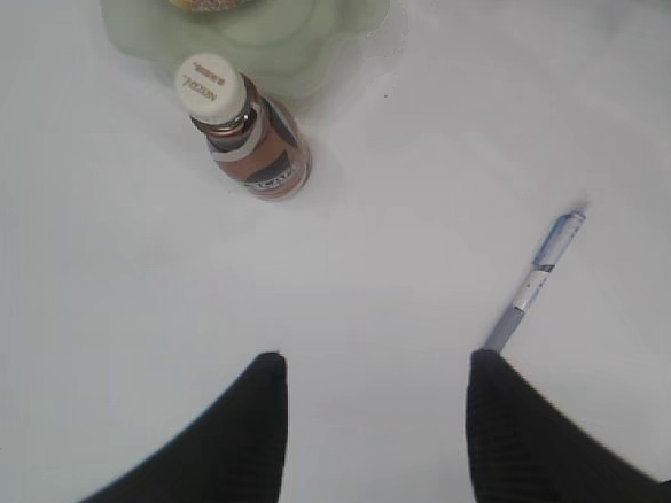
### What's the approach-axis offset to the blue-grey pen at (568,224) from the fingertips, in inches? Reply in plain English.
Moving straight along its axis, the tool tip reaches the level of the blue-grey pen at (568,224) after 11.4 inches.

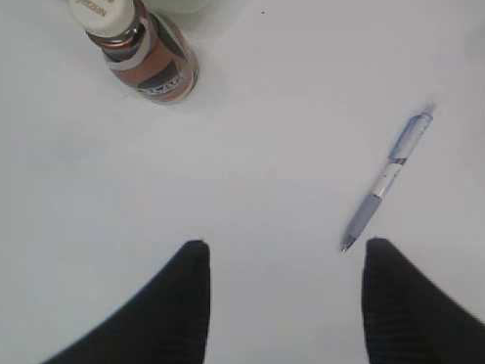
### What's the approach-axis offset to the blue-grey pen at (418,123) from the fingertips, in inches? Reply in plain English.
Moving straight along its axis, the tool tip reaches the level of the blue-grey pen at (418,123) after 11.5 inches.

